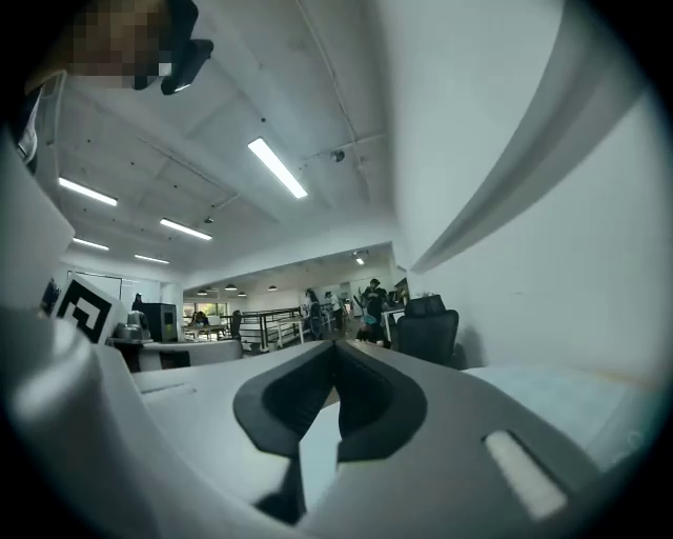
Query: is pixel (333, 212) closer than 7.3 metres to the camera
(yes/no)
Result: Yes
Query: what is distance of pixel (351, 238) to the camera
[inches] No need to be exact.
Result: 132 inches
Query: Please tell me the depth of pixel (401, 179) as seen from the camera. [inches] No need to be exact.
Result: 72 inches
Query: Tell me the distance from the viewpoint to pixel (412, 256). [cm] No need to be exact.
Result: 225 centimetres
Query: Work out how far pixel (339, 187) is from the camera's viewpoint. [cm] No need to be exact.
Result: 285 centimetres
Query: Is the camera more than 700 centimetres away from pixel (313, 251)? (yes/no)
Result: No
